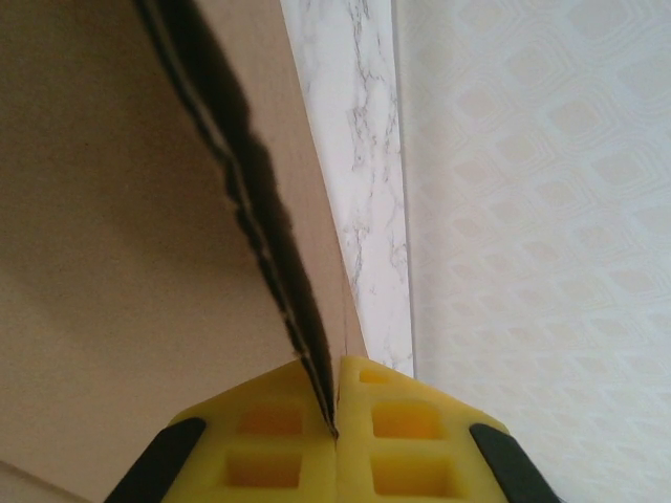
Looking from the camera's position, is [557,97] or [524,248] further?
[524,248]

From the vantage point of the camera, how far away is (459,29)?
0.959 ft

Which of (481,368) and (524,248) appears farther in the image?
(481,368)

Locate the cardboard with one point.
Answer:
(126, 210)

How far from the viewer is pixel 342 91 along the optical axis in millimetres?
266

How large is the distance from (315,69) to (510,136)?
168 millimetres

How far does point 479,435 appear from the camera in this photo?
0.060m

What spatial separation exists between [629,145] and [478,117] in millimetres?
105

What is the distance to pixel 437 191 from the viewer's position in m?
0.399

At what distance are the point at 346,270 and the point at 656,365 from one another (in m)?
0.292

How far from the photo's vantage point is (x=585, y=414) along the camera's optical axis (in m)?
0.468

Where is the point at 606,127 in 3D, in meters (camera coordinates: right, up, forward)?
(0.182, 0.082, 0.271)

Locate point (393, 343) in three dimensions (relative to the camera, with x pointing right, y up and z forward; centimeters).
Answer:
(7.1, -11.1, 48.8)

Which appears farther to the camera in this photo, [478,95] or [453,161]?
[453,161]

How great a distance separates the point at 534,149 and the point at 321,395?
0.304 meters

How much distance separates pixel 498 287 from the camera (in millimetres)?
429

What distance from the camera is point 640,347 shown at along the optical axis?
36.3cm

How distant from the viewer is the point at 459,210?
0.397 meters
